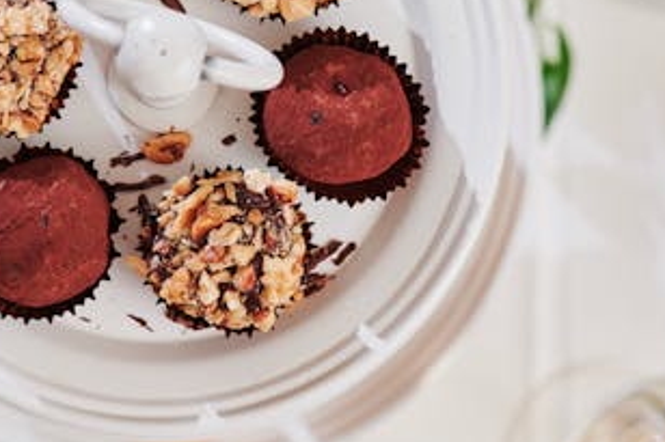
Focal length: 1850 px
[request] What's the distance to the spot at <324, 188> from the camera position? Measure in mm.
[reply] approx. 440 mm
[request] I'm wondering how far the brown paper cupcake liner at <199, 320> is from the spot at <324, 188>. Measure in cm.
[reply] approx. 4.3 cm
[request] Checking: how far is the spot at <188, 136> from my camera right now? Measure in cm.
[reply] approx. 44.6 cm
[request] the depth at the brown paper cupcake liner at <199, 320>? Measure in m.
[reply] approx. 0.436 m
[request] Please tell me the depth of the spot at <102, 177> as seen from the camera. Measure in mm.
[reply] approx. 447 mm
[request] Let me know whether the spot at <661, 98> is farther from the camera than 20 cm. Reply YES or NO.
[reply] YES
